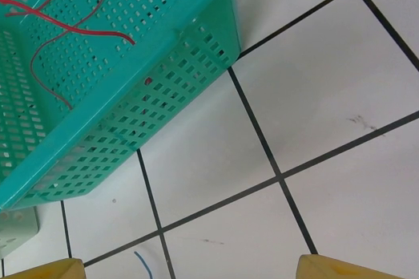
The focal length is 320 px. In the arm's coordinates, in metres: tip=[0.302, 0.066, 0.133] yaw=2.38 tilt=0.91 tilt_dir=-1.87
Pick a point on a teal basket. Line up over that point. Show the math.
Teal basket: pixel (127, 113)
Spot straight below the gripper: (290, 265)
Offset right in the image ≈ -0.075 m
Offset up in the image ≈ 0.094 m
Image right, in the arm's axes = (cos(yaw), sin(yaw)) = (cos(2.38), sin(2.38)) = (-0.724, 0.690)
Image up, in the arm's axes = (-sin(yaw), cos(yaw)) = (-0.690, -0.724)
Move = offset right × image right + offset up × image up = -0.075 × (-0.724, 0.690) + 0.094 × (-0.690, -0.724) = (-0.011, -0.120) m
Target = tip + move = (0.302, 0.066) + (-0.011, -0.120) = (0.291, -0.054) m
Length of the move = √((-0.011)² + (-0.120)²) = 0.121 m
Already lined up (within 0.02 m)? 0.121 ≥ 0.02, so no
